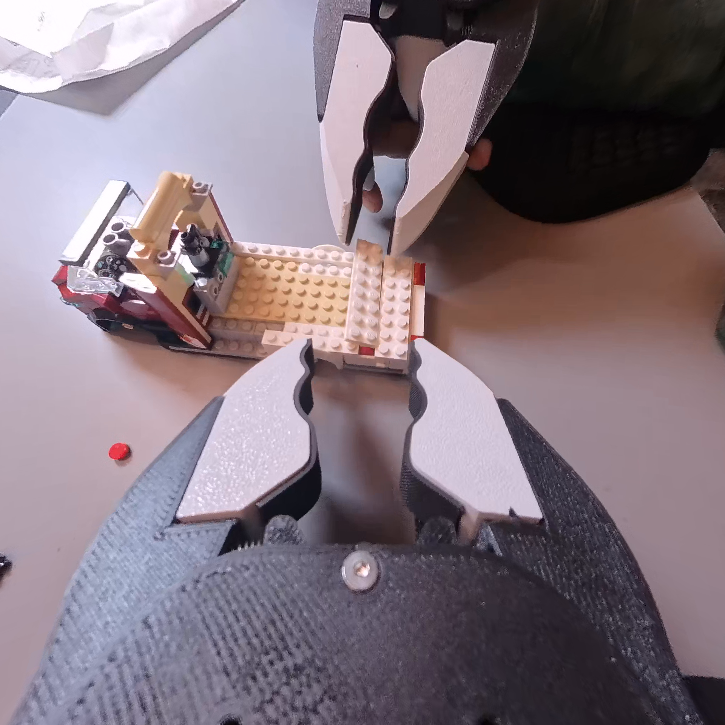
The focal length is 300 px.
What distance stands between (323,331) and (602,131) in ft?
0.89

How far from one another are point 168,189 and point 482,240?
0.18m

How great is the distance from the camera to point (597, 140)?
0.745 feet

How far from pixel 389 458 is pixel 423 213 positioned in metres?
0.12

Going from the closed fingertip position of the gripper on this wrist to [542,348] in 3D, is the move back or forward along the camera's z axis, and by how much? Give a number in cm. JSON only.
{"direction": "forward", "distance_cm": 3.4}

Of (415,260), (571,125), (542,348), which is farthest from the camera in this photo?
(571,125)

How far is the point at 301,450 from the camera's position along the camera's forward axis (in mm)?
76

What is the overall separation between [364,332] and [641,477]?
15.4 centimetres

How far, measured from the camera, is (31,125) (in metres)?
0.25

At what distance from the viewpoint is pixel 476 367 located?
0.17 m

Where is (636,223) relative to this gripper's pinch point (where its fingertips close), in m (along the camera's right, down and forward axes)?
(0.200, -0.092, 0.078)

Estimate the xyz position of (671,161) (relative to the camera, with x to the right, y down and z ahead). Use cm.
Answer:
(22.8, -14.9, 22.4)

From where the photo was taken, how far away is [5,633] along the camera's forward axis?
0.393 ft

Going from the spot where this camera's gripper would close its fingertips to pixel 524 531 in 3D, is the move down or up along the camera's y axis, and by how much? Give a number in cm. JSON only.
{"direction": "down", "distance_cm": 4.2}

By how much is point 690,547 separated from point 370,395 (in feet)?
0.53

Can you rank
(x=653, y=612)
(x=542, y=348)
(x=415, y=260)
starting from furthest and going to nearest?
1. (x=415, y=260)
2. (x=542, y=348)
3. (x=653, y=612)

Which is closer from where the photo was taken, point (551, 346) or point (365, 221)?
point (551, 346)

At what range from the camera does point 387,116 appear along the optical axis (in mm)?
158

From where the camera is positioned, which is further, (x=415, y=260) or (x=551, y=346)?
(x=415, y=260)

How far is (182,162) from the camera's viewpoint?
238 mm

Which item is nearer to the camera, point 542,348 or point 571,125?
point 542,348

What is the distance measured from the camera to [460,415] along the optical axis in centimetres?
8.6

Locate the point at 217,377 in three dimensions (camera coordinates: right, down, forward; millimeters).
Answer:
(-79, 8, 167)

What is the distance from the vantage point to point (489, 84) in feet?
0.43

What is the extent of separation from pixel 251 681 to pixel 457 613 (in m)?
0.03

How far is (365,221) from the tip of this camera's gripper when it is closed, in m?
0.12

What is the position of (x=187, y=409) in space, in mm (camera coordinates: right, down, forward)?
(-91, 24, 159)
